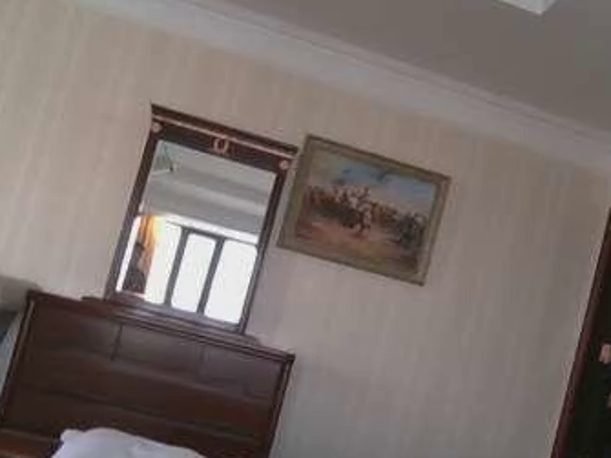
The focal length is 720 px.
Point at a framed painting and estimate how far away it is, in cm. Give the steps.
Position in the image: (363, 210)
Endpoints: (291, 189), (437, 230)
Span in pixels = √((437 - 291)² + (230 - 189)²) = 152 px
Real span ≈ 81.3 cm
Depth = focal length · real span / span in pixels = 720 · 81.3 / 152 = 385.1 cm
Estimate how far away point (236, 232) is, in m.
3.659
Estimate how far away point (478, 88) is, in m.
3.905
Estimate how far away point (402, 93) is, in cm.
388.4
